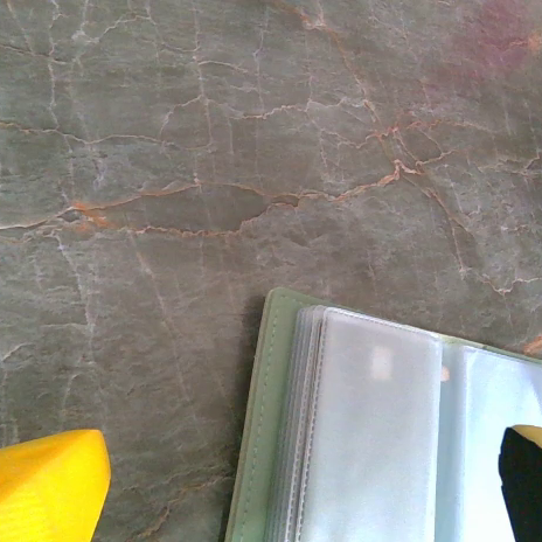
In the plane perpendicular to the gripper's axis, the tool must move to align with the sage-green wallet by 0.6 inches left and 1.7 inches down.
For the fingertips to be even with the sage-green wallet, the arm must advance 0.7 inches.
